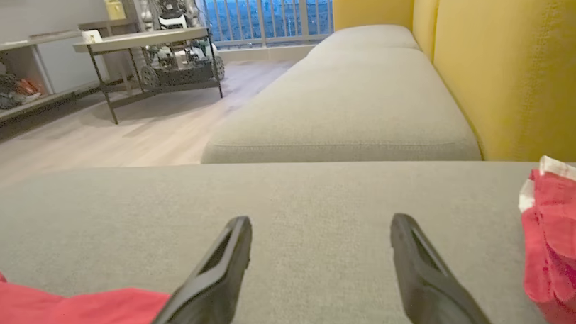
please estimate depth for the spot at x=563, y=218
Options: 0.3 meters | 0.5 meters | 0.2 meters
0.2 meters
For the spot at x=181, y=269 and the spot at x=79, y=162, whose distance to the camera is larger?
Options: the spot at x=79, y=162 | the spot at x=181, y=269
the spot at x=79, y=162
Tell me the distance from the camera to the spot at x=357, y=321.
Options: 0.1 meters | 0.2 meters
0.2 meters
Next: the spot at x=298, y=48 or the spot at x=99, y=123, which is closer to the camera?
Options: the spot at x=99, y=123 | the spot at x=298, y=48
the spot at x=99, y=123
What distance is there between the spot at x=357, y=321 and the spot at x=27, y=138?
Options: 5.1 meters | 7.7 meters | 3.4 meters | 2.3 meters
2.3 meters
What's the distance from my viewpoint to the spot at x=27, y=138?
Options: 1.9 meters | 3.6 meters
1.9 meters
